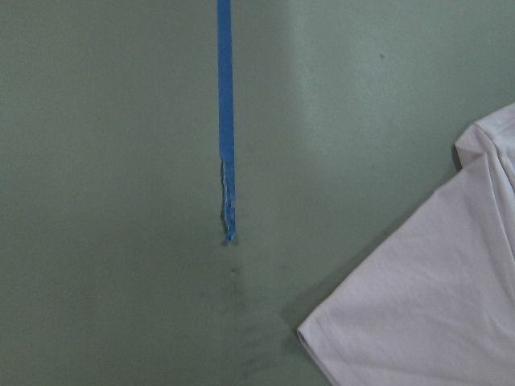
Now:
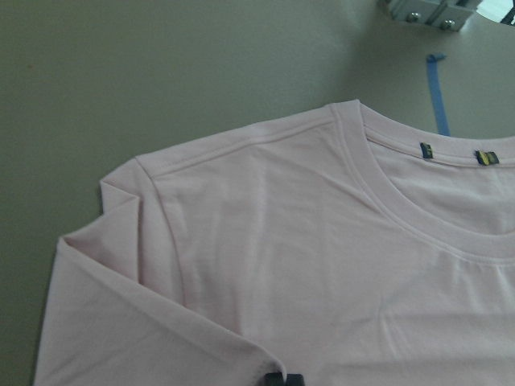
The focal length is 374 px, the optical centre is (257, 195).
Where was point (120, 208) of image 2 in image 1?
[475, 162]
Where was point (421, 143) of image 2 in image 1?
out of view
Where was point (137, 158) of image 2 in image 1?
[476, 124]
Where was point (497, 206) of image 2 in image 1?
out of view
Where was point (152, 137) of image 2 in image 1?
[479, 108]
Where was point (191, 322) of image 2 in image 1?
out of view
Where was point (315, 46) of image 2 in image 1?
out of view
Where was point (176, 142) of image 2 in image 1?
[496, 111]
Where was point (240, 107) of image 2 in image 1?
out of view
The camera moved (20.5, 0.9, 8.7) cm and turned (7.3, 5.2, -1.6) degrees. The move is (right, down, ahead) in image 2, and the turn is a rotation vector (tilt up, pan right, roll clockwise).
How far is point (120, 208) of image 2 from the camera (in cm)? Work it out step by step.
Same point in image 1: (475, 162)
Lens distortion: small
Corrected for the turn = (475, 162) rotated by (-7.3, -5.2, 1.6) degrees = (431, 216)
Parallax in x = 431 - 120 = 311 px
Pixels from centre = 431 - 257 = 174 px
Depth = (focal length * move right - pixels from centre * move ahead) / parallax = (374 * 20.5 - 174 * 8.7) / 311 = (7667 - 1513.8) / 311 = 6153.2 / 311 = 19.8 cm
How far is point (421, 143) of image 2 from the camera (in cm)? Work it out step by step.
Same point in image 1: out of view, so can't triangulate
Estimated depth ~ 26.4 cm
